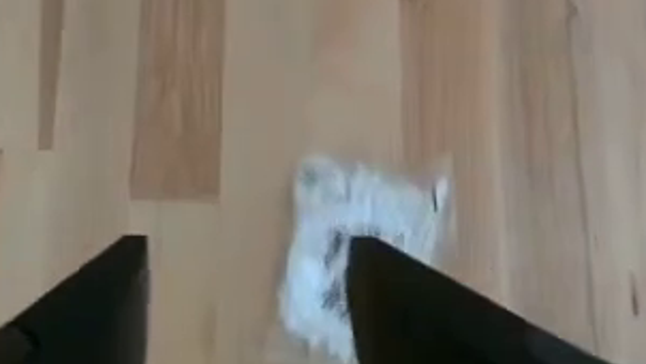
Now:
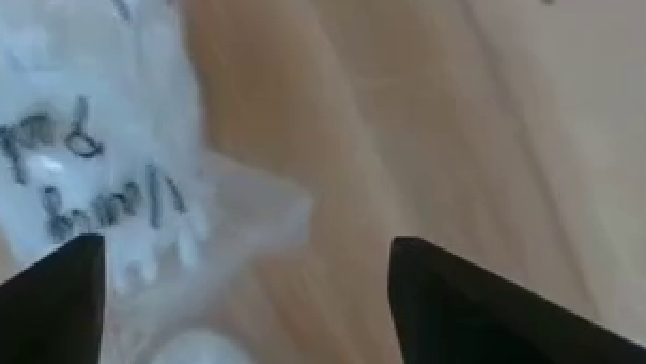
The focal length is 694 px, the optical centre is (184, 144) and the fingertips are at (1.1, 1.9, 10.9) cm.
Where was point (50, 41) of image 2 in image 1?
[394, 202]
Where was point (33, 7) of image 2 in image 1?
[387, 183]
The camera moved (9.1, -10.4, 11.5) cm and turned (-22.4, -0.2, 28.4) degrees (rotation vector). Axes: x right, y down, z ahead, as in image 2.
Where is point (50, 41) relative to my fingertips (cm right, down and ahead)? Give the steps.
Same point in image 1: (394, 202)
Lens distortion: small
With the camera's turn undone = (394, 202) rotated by (22.4, 0.2, -28.4) degrees = (345, -185)
Shift in x = 345 - 50 = 295 px
Pixels from centre = 345 - 184 = 161 px
Depth = (focal length * move right - pixels from centre * move ahead) / shift = (694 * 9.1 - 161 * 11.5) / 295 = (6315.4 - 1851.5) / 295 = 4463.9 / 295 = 15.1 cm
Right of the camera = (x - centre x) * depth / focal length = (50 - 184) * 15.1 / 694 = -2.9 cm
Down from the camera = (y - centre y) * depth / focal length = (41 - 144) * 15.1 / 694 = -2.2 cm
From the fingertips = (right, down, depth) - fingertips = (-2.9, -2.2, 15.1) - (1.1, 1.9, 10.9) = (-4.0, -4.1, 4.2) cm
Is that point where the fingertips would close? no
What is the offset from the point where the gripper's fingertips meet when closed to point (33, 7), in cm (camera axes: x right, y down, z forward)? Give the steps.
Same point in image 1: (387, 183)
Lens distortion: small
With the camera's turn undone = (387, 183) rotated by (22.4, 0.2, -28.4) degrees = (330, -201)
Shift in x = 330 - 33 = 297 px
Pixels from centre = 330 - 184 = 146 px
Depth = (focal length * move right - pixels from centre * move ahead) / shift = (694 * 9.1 - 146 * 11.5) / 297 = (6315.4 - 1679) / 297 = 4636.4 / 297 = 15.6 cm
Right of the camera = (x - centre x) * depth / focal length = (33 - 184) * 15.6 / 694 = -3.4 cm
Down from the camera = (y - centre y) * depth / focal length = (7 - 144) * 15.6 / 694 = -3.1 cm
From the fingertips = (right, down, depth) - fingertips = (-3.4, -3.1, 15.6) - (1.1, 1.9, 10.9) = (-4.5, -5.0, 4.7) cm
Is that point where the fingertips would close? no
